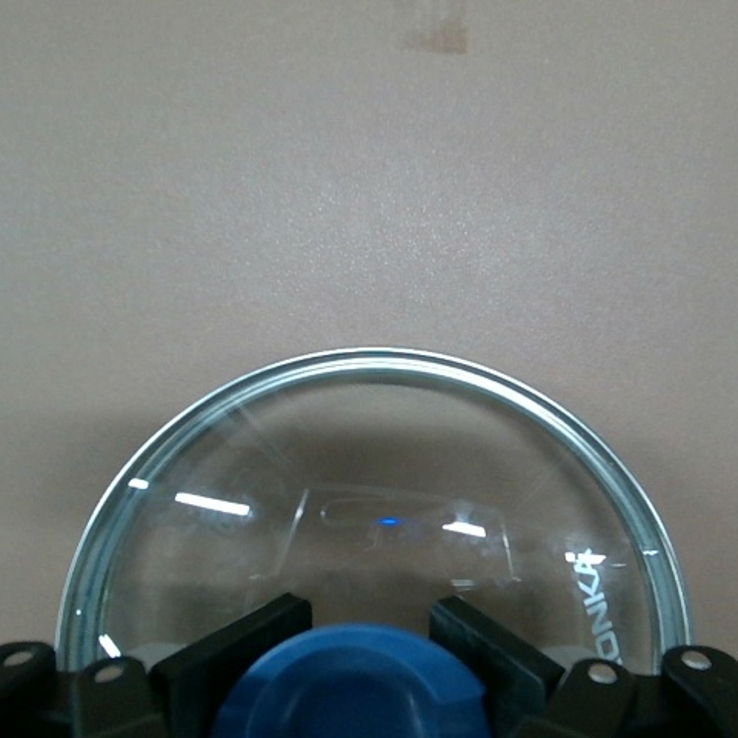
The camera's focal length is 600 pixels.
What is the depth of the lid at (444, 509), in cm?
17.7
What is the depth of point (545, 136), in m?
0.183
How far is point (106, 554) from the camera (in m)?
0.174
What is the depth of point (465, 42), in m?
0.180
